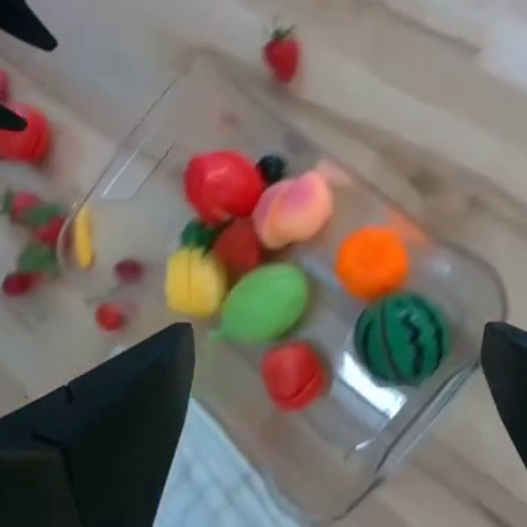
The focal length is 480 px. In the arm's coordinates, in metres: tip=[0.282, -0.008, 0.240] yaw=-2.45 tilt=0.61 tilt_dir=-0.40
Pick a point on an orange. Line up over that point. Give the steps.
Orange: pixel (371, 261)
Going straight down, the gripper lands at: (421, 344)
Offset right in the picture ≈ -0.032 m
Offset up in the picture ≈ 0.055 m
Picture right, in the arm's axes = (cos(yaw), sin(yaw)) = (cos(-2.45), sin(-2.45)) = (-0.770, -0.638)
Picture up, in the arm's axes = (-sin(yaw), cos(yaw)) = (0.638, -0.770)
Move = offset right · picture right + offset up · picture up = -0.032 · (-0.770, -0.638) + 0.055 · (0.638, -0.770) = (0.060, -0.022) m
Target = tip + move = (0.282, -0.008) + (0.060, -0.022) = (0.342, -0.030) m
Distance to move = √(0.060² + (-0.022)²) = 0.064 m
Lined up already (within 0.02 m)? 0.064 ≥ 0.02, so no
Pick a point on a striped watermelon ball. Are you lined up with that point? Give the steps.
Striped watermelon ball: pixel (404, 337)
Going straight down, the gripper lands at: (421, 344)
Offset right in the picture ≈ -0.009 m
Offset up in the picture ≈ 0.005 m
Picture right, in the arm's axes = (cos(yaw), sin(yaw)) = (cos(-2.45), sin(-2.45)) = (-0.770, -0.638)
Picture up, in the arm's axes = (-sin(yaw), cos(yaw)) = (0.638, -0.770)
Move = offset right · picture right + offset up · picture up = -0.009 · (-0.770, -0.638) + 0.005 · (0.638, -0.770) = (0.010, 0.002) m
Target = tip + move = (0.282, -0.008) + (0.010, 0.002) = (0.292, -0.006) m
Distance to move = √(0.010² + 0.002²) = 0.010 m
Lined up (within 0.02 m)? 0.010 < 0.02, so yes
